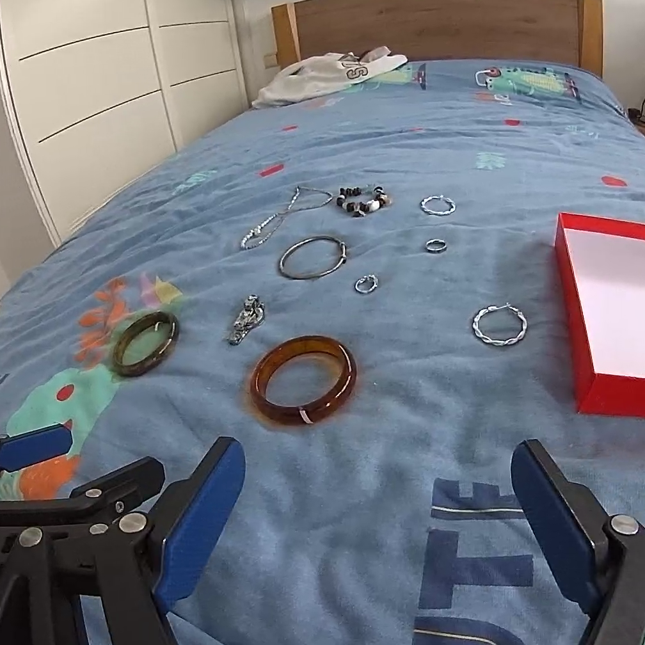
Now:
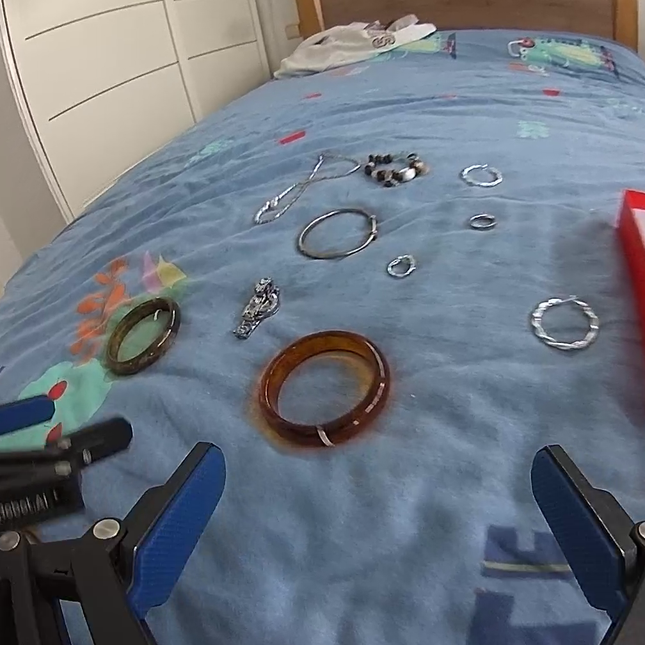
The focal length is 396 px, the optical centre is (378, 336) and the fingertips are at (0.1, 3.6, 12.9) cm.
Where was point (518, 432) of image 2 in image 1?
[459, 409]
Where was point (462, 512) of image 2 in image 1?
[414, 468]
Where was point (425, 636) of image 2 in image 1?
[390, 569]
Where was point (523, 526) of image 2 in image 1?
[465, 480]
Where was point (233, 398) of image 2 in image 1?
[230, 392]
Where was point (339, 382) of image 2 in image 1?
[315, 375]
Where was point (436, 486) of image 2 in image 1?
[394, 450]
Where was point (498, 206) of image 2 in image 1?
[450, 232]
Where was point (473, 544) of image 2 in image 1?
[424, 493]
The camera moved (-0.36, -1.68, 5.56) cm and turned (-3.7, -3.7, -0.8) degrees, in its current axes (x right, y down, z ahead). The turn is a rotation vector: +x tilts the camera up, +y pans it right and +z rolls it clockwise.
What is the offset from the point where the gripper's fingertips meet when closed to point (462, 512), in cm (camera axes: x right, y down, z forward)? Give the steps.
In image 1: (414, 468)
Lens distortion: too large to triangulate
Depth ~ 16.0 cm
Right of the camera ~ 3.7 cm
Down from the camera ~ 7.8 cm
From the fingertips = (right, down, depth) - fingertips = (3.7, 7.8, 16.0) - (0.1, 3.6, 12.9) = (3.6, 4.2, 3.1) cm
Between the fingers? no
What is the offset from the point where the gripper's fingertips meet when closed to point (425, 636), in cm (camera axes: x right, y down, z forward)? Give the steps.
In image 1: (390, 569)
Lens distortion: too large to triangulate
Depth ~ 12.8 cm
Right of the camera ~ 2.0 cm
Down from the camera ~ 12.4 cm
From the fingertips = (right, down, depth) - fingertips = (2.0, 12.4, 12.8) - (0.1, 3.6, 12.9) = (1.9, 8.8, -0.1) cm
Between the fingers? no
